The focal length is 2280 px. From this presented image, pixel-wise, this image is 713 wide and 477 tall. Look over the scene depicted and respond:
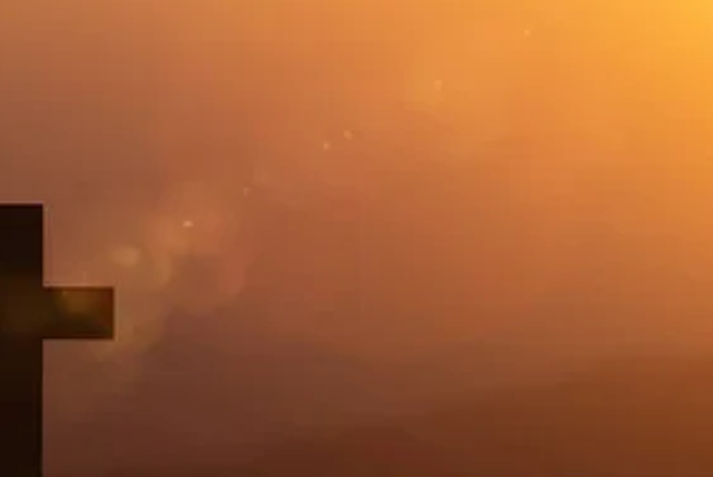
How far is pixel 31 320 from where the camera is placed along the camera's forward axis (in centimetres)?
1846

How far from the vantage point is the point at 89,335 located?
18.5 m

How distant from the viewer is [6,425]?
18195 millimetres

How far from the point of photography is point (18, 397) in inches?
722

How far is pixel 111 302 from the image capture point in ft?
60.8

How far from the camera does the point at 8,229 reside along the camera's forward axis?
18389 mm

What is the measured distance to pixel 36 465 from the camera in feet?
59.7

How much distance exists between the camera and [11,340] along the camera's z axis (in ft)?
60.4
